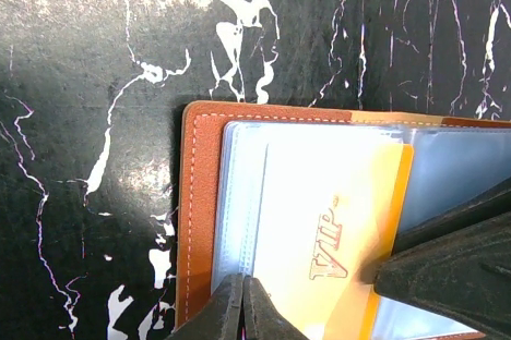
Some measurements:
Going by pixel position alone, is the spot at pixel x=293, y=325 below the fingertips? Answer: Yes.
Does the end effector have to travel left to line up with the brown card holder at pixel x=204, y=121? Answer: yes
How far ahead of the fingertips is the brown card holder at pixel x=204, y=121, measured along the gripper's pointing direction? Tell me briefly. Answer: Around 0.027 metres to go.
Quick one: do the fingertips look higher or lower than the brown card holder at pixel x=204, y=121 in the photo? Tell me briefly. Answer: In the photo, the fingertips appear lower than the brown card holder at pixel x=204, y=121.
